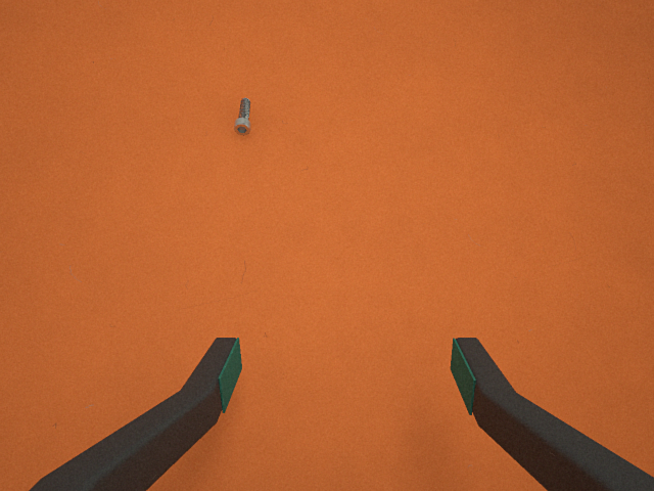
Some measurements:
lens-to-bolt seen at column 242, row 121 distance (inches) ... 8.7
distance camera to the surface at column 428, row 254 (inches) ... 8.4
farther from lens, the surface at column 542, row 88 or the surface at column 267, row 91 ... surface at column 542, row 88
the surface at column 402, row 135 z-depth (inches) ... 10.2
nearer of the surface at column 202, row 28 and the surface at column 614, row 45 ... surface at column 202, row 28
